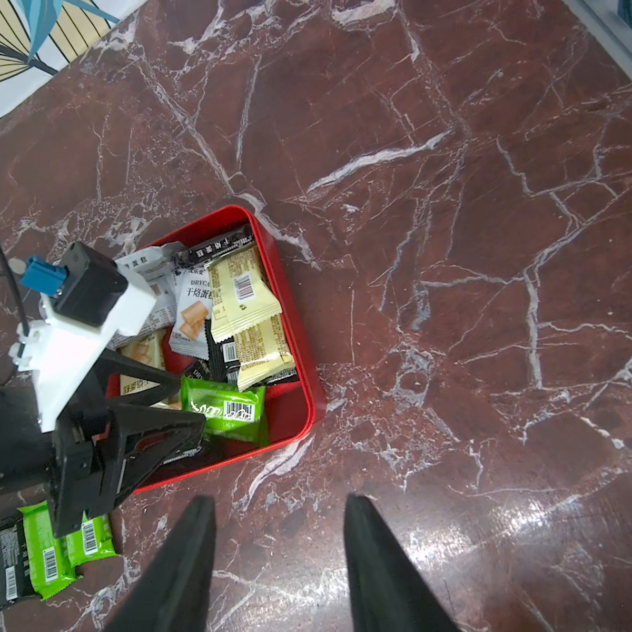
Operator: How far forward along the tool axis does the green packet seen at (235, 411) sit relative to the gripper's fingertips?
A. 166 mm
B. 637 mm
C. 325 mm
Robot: A. 166 mm
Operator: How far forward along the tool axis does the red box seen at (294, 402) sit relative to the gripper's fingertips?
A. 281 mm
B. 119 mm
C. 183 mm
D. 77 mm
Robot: C. 183 mm
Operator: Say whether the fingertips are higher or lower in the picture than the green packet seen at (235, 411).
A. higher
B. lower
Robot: B. lower
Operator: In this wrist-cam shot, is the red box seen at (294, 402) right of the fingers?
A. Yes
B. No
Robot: A. Yes
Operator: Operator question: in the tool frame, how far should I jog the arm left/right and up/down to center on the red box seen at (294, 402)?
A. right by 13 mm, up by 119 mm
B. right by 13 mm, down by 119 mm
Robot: B. right by 13 mm, down by 119 mm
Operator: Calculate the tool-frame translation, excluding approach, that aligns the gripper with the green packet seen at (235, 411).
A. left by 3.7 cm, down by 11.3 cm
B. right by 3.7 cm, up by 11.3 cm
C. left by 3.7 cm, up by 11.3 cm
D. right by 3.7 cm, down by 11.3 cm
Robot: A. left by 3.7 cm, down by 11.3 cm
